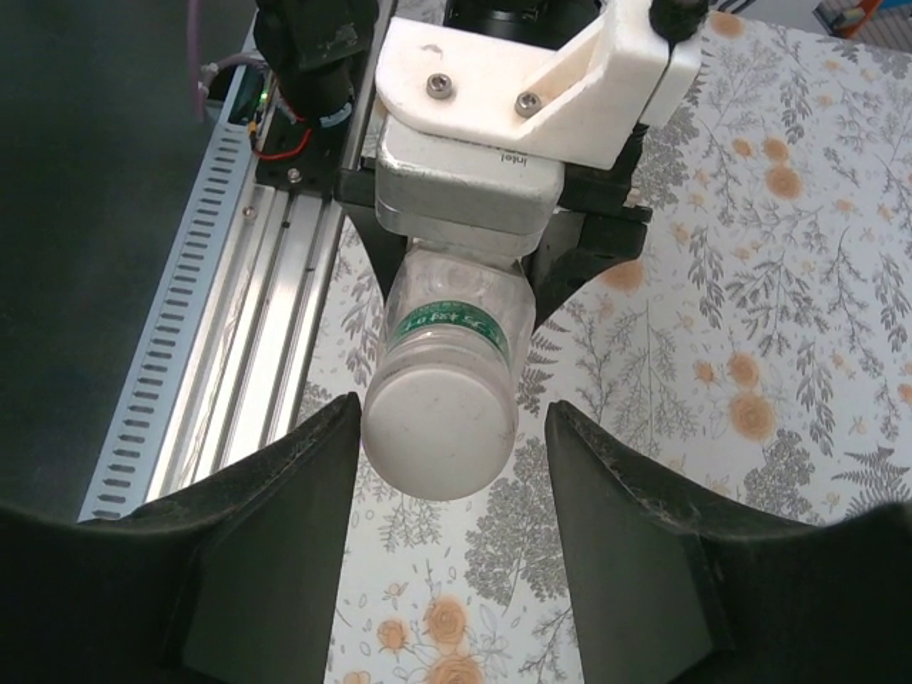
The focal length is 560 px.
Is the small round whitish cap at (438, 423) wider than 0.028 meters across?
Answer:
yes
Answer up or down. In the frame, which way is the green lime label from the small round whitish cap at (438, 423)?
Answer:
up
